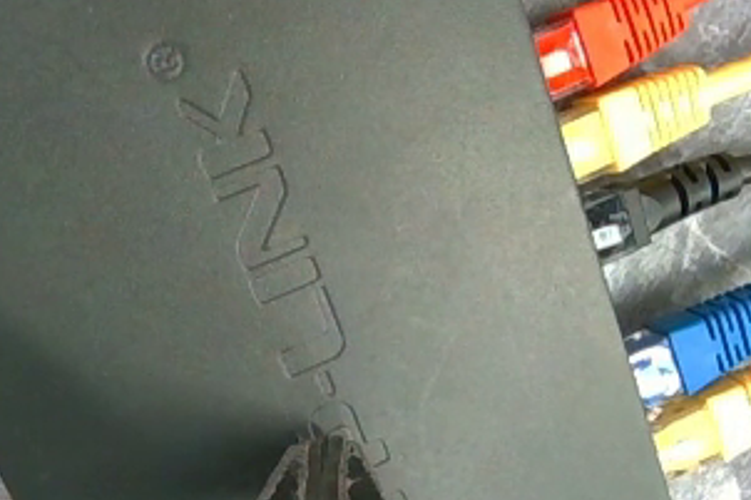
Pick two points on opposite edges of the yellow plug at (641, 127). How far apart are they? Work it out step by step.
Actual size: about 1.3 cm
Edge pixels: (627, 82), (650, 153)
Size in pixels = sqrt((650 - 627)^2 + (153 - 82)^2) = 75 px
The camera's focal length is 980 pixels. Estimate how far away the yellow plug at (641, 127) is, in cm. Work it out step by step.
Distance = focal length * actual size / size in pixels = 980 * 1.3 / 75 = 17.0 cm
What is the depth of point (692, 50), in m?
0.183
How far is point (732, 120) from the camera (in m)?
0.188
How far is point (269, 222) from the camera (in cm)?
14.4
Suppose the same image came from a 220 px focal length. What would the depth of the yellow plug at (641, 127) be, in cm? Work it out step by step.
Distance = focal length * actual size / size in pixels = 220 * 1.3 / 75 = 3.8 cm
